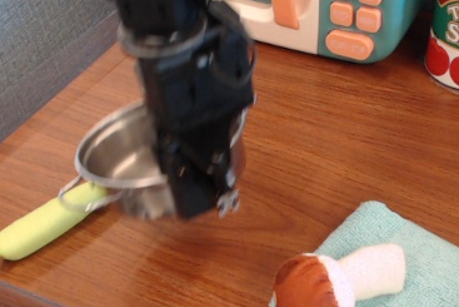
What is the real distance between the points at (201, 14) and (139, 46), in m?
0.035
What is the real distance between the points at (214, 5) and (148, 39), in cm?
4.0
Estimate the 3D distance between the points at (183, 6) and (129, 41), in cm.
3.0
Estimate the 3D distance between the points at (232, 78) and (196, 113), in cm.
2.4
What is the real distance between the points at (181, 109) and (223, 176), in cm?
3.8
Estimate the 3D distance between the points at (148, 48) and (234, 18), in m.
0.044
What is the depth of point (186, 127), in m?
0.367
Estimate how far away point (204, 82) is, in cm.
35.9
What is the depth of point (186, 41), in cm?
33.6
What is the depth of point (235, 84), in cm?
36.9
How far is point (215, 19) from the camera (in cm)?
35.2
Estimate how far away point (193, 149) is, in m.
0.357
